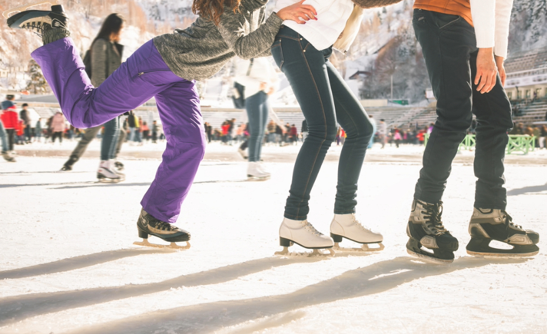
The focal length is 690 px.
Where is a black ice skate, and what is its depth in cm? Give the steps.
Position in the image: (501, 233)
Edges: (469, 226), (538, 247)
Size in pixels = sqrt((538 - 469)^2 + (247 - 226)^2) = 72 px
Real size: about 32.6 cm
Distance from the camera = focal length * real size / size in pixels = 690 * 32.6 / 72 = 312.4 cm
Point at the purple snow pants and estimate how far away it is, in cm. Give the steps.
Position in the image: (129, 97)
Edges: (56, 41), (196, 169)
Size in pixels = sqrt((196 - 56)^2 + (169 - 41)^2) = 190 px
Real size: about 88.9 cm
Distance from the camera = focal length * real size / size in pixels = 690 * 88.9 / 190 = 322.8 cm
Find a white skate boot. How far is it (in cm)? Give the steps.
Position in the image: (302, 237)
Edges: (279, 231), (333, 245)
Size in pixels = sqrt((333 - 279)^2 + (245 - 231)^2) = 56 px
Real size: about 24.8 cm
Distance from the camera = focal length * real size / size in pixels = 690 * 24.8 / 56 = 305.6 cm
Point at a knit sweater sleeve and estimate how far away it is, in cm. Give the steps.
Position in the image: (249, 39)
Edges: (218, 29), (274, 38)
Size in pixels = sqrt((274 - 218)^2 + (38 - 29)^2) = 57 px
Real size: about 24.2 cm
Distance from the camera = focal length * real size / size in pixels = 690 * 24.2 / 57 = 292.9 cm
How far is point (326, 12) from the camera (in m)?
3.009
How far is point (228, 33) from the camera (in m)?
2.947
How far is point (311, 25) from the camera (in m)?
2.996
